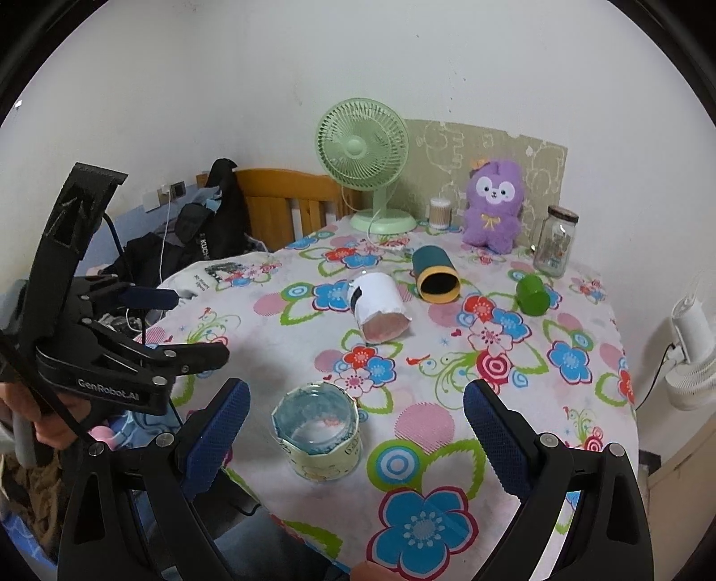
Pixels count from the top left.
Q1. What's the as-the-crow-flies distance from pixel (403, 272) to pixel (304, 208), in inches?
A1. 22.6 in.

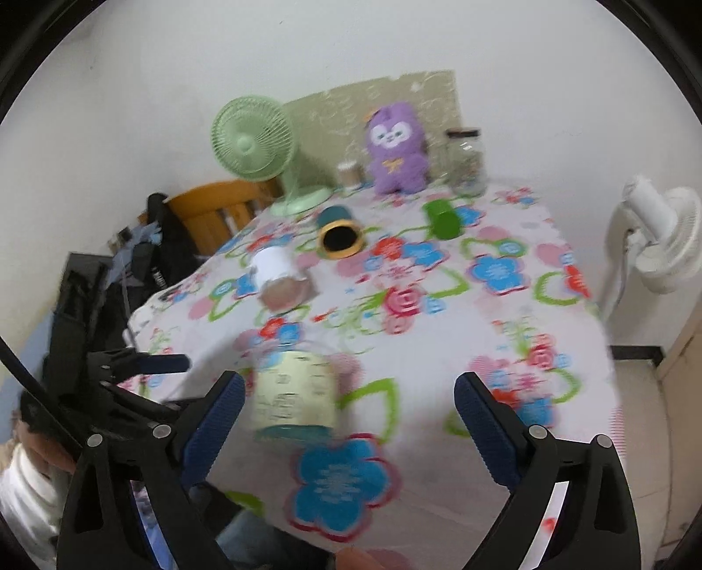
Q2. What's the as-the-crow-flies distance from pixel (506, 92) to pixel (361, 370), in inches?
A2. 26.0 in.

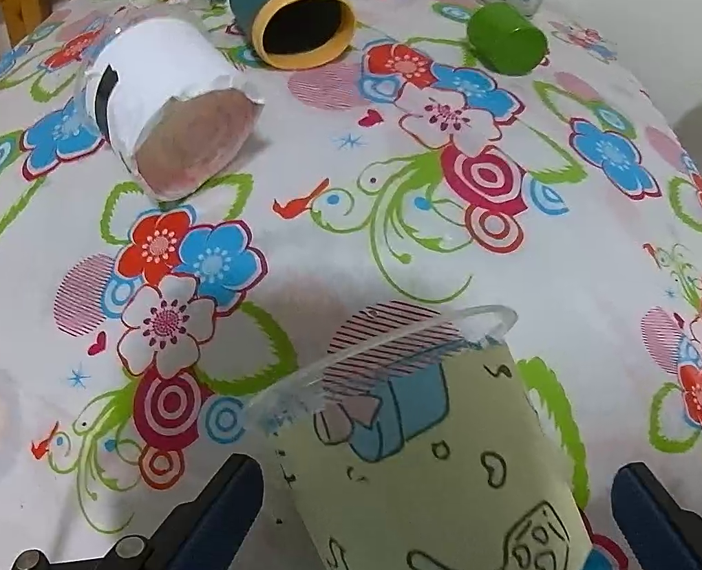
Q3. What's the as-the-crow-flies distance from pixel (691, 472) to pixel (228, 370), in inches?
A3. 8.1 in.

